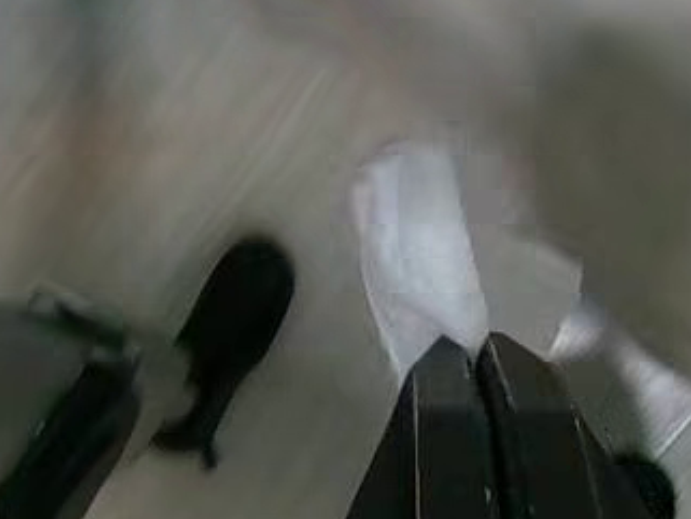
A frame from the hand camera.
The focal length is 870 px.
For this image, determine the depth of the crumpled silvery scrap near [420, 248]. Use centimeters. I'd estimate 11.1 centimeters.
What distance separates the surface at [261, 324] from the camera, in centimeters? I'd say 66.4 centimeters.
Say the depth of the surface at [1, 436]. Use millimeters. Its depth is about 317 millimeters.
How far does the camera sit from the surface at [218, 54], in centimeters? Depth: 74.0 centimeters.
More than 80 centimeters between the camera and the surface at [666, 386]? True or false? False
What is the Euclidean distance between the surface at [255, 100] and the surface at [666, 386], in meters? Roughly 0.391 meters.
